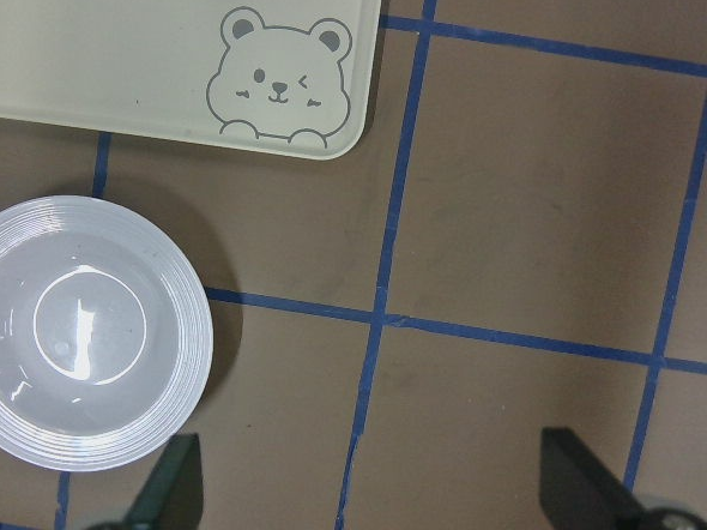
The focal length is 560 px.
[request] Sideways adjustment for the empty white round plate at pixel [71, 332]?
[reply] 22.6 cm to the left
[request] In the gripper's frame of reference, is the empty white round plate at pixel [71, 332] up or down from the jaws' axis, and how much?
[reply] 4.7 cm down
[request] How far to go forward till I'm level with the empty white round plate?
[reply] About 29.5 cm
